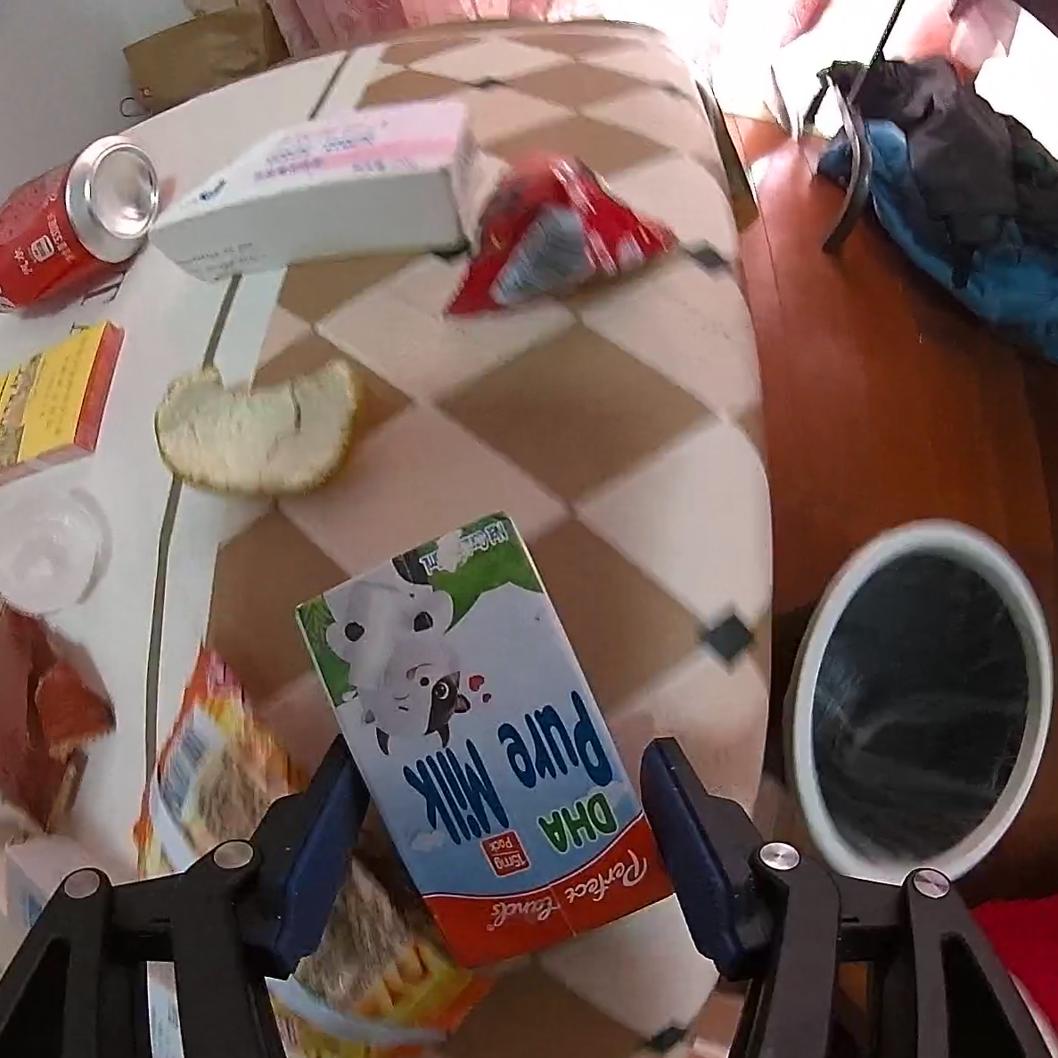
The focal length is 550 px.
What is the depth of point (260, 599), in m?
0.14
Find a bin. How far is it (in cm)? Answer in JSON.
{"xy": [924, 705], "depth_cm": 40.7}
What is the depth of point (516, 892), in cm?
10.1
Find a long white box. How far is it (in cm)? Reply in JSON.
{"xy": [323, 188], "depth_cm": 12.3}
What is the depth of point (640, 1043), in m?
0.12
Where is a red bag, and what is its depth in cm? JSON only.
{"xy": [554, 233], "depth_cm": 11.2}
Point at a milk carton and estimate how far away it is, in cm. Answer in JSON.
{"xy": [474, 732], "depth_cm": 10.4}
